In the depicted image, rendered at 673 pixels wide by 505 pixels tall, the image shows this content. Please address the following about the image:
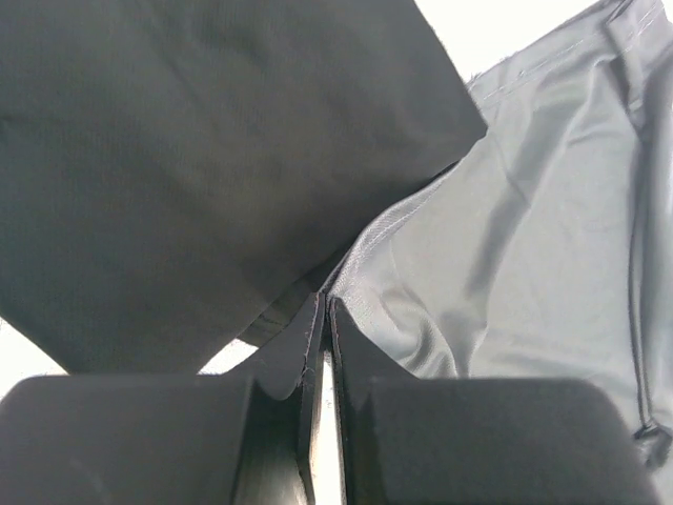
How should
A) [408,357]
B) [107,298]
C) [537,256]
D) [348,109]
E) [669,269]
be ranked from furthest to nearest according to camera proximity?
1. [669,269]
2. [537,256]
3. [408,357]
4. [348,109]
5. [107,298]

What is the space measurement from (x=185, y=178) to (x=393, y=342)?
0.541 feet

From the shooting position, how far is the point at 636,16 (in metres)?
0.292

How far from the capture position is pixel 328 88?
186 millimetres

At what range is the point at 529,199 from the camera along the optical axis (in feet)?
0.949

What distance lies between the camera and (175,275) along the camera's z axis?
0.588 feet

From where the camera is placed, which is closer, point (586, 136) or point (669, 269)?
point (586, 136)

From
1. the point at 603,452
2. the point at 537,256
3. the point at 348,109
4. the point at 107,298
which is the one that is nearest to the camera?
the point at 603,452

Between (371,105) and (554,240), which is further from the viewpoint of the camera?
(554,240)

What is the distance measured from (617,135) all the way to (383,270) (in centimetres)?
22.3

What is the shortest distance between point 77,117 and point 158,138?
29 millimetres

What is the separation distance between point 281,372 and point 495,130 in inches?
9.97

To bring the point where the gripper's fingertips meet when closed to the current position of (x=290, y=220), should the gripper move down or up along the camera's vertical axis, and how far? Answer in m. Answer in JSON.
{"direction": "up", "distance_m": 0.035}

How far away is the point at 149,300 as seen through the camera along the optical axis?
17.6 centimetres

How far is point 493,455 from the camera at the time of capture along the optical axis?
0.030 m

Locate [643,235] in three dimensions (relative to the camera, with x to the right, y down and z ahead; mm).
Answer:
(260, -18, 337)

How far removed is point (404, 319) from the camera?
0.269 m

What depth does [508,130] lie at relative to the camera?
0.912ft

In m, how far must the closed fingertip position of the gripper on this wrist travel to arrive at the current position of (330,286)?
0.060

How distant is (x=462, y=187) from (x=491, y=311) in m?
0.093

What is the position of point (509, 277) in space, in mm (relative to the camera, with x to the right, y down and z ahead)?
(131, 15, 297)

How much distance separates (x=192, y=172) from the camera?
17.6cm

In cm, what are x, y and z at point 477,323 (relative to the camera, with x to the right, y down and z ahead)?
(10.6, 4.8, 29.1)

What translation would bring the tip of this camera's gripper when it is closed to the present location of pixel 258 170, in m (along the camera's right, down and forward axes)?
(-0.030, -0.056, 0.036)

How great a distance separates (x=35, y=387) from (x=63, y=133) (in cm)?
15.5

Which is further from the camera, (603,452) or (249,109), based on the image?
(249,109)

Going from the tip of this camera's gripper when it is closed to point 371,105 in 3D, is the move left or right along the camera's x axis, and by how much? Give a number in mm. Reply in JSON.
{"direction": "right", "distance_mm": 22}
